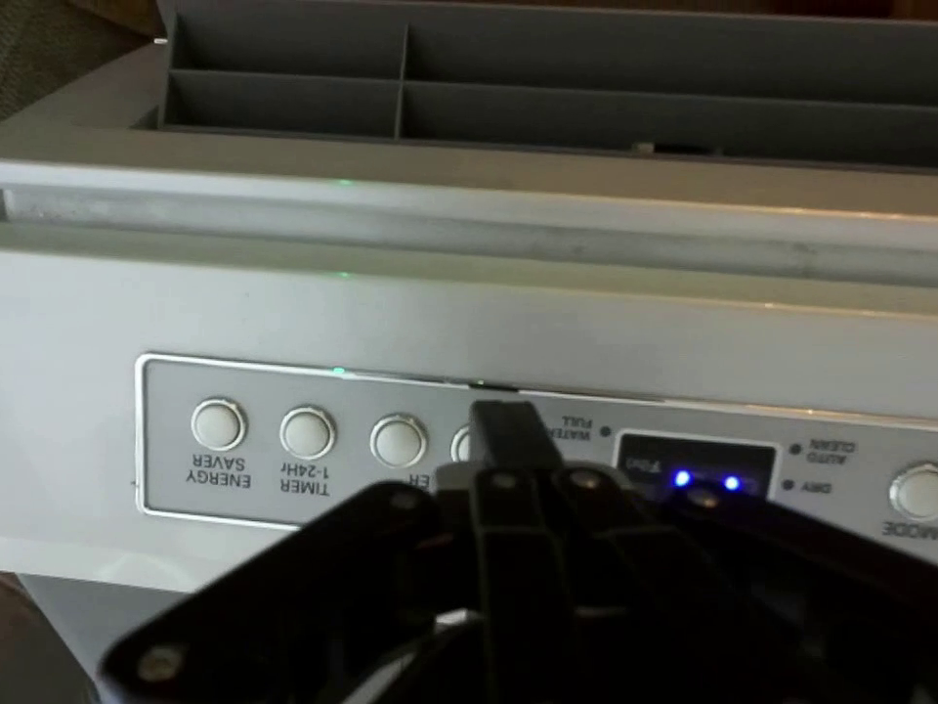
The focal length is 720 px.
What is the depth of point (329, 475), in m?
0.204
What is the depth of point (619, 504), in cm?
12.0
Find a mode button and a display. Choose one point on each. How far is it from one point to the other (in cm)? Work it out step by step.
Mode button: at (923, 492), depth ≈ 18.7 cm
Display: at (654, 456), depth ≈ 19.3 cm
Offset across the image ≈ 6.8 cm
Depth offset = 19.3 − 18.7 = 0.6 cm
Straight-line distance = √(offset across the image² + depth offset²) = √(6.8² + 0.6²) = 6.8 cm
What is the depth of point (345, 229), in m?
0.203
